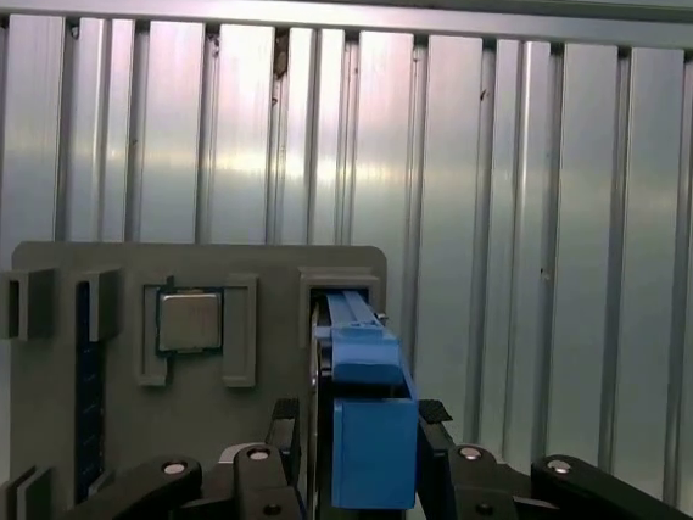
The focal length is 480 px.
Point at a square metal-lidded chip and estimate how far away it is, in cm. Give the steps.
Position in the image: (188, 323)
Endpoints: (158, 320), (221, 320)
Apparent size = 221 - 158 = 63 px
Real size ≈ 3.2 cm
Distance = focal length × real size / apparent size = 480 × 3.2 / 63 = 24.4 cm
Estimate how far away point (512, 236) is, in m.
0.279
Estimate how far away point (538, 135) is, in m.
0.279
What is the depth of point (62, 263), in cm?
26.4
